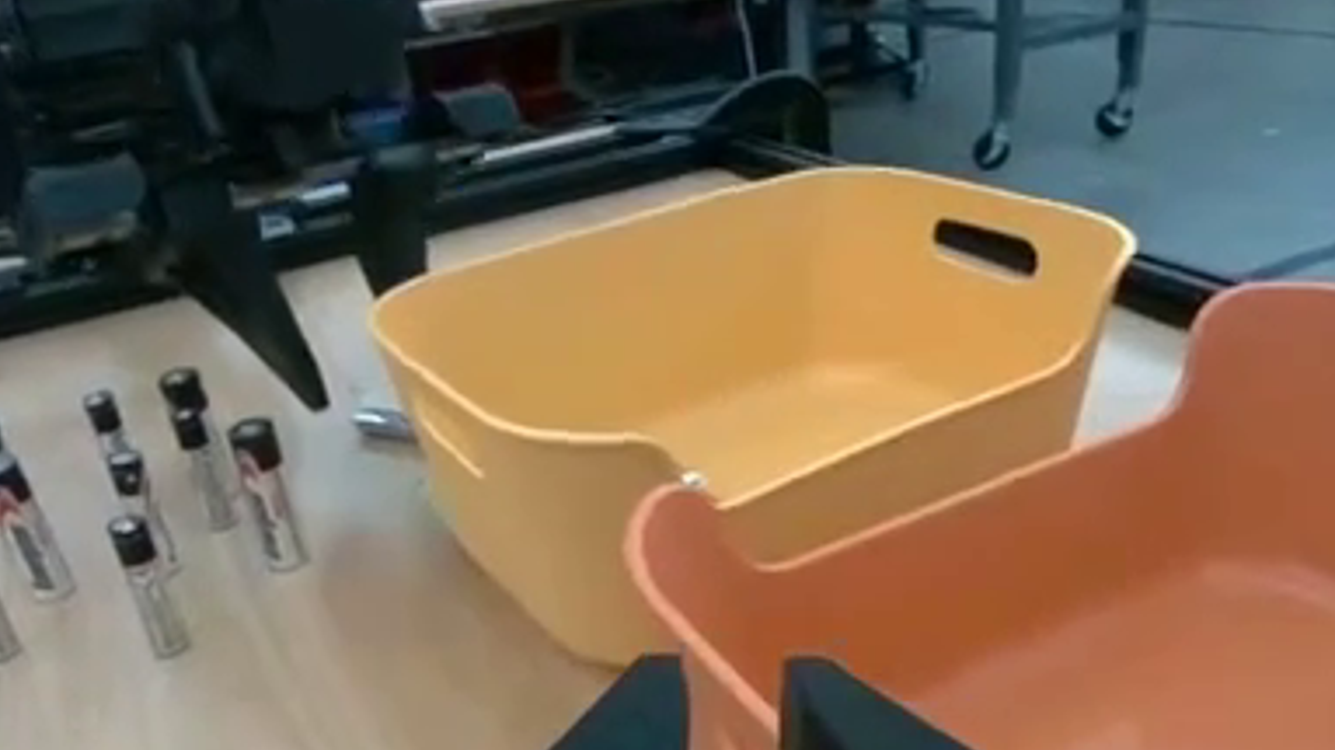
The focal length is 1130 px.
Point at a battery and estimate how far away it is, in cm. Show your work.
Location: (256, 451)
Opposite edges: (247, 418), (290, 569)
Span in pixels = sqrt((290 - 247)^2 + (569 - 418)^2) = 157 px
True span ≈ 5.1 cm
Distance = focal length * true span / span in pixels = 1130 * 5.1 / 157 = 36.7 cm
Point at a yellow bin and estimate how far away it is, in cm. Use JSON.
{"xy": [806, 336], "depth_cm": 42.8}
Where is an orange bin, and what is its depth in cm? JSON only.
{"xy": [1326, 626], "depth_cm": 28.0}
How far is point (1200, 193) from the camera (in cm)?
311.2
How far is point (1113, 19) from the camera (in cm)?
363.4
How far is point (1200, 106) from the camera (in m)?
3.876
